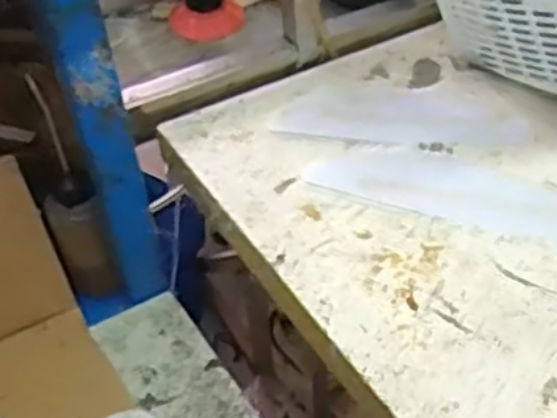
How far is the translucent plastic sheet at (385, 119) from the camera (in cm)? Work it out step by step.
Endpoints: (275, 114), (533, 132)
Real span ≈ 22.0 cm
Apparent span = sqrt((533 - 275)^2 + (132 - 114)^2) = 259 px
Focal length ≈ 790 px
Depth = focal length * real span / apparent span = 790 * 22.0 / 259 = 67.1 cm
